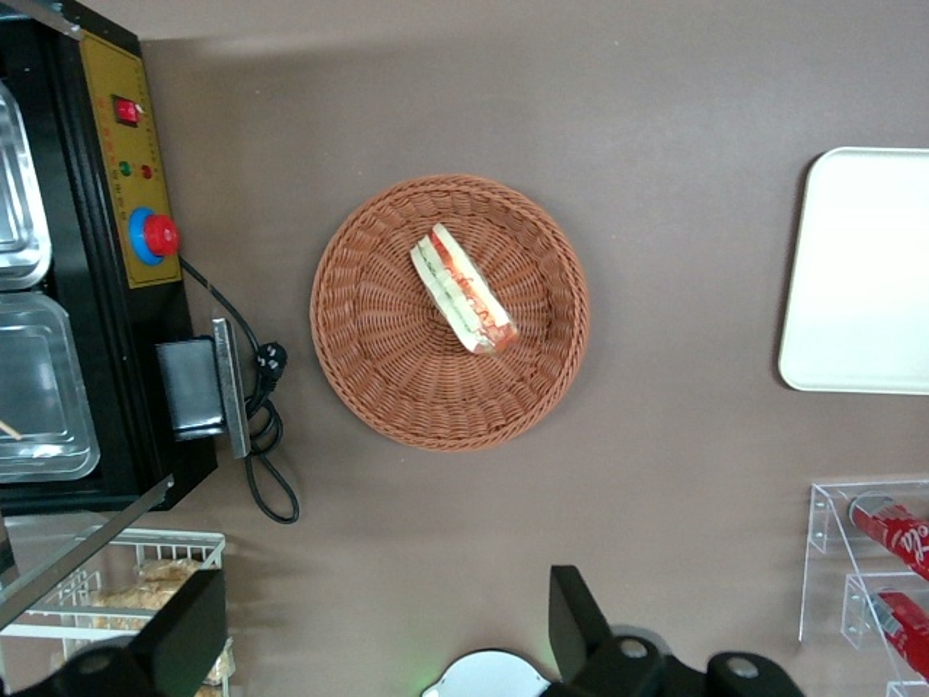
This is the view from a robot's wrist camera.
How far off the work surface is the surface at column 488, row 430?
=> 5 centimeters
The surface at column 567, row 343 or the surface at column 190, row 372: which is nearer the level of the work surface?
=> the surface at column 567, row 343
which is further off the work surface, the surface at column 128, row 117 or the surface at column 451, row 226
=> the surface at column 128, row 117
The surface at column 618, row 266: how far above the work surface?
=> 0 centimeters
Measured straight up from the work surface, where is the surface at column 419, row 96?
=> 0 centimeters
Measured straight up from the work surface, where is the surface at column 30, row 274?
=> 16 centimeters
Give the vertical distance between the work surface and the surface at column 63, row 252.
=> 16 centimeters
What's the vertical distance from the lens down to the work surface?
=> 64 centimeters
